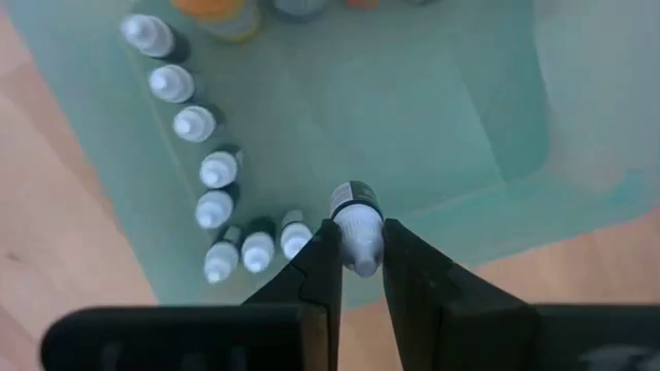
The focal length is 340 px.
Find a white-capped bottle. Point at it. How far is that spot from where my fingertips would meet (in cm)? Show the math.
Where the fingertips would meet: at (364, 244), depth ~ 10.9 cm
White-capped bottle: at (296, 235), depth ~ 18.5 cm
Forward = object depth - fingertip depth = 18.5 - 10.9 = 7.6 cm
Right of the fingertips ~ -3.0 cm
Down from the fingertips ~ 0.8 cm
Straight-line distance = sqrt(forward**2 + right**2 + down**2) = sqrt(7.6**2 + (-3.0)**2 + 0.8**2) = 8.2 cm
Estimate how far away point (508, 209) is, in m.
0.23
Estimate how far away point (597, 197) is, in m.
0.24
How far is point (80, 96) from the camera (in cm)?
18.8
